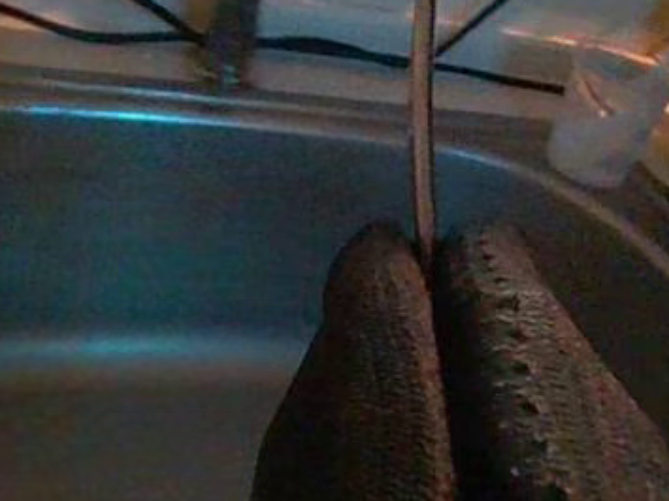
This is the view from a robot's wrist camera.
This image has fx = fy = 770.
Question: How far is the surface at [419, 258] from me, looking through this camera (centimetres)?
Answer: About 9.0cm.

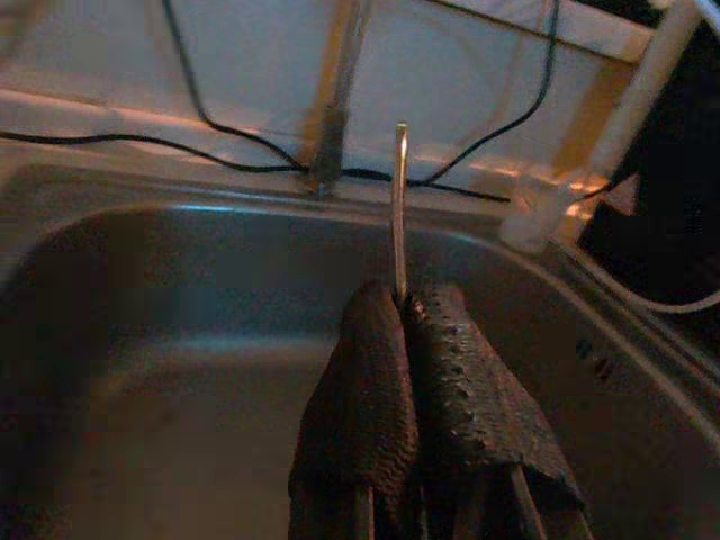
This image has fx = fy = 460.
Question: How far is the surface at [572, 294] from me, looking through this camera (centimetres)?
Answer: About 45.0cm.

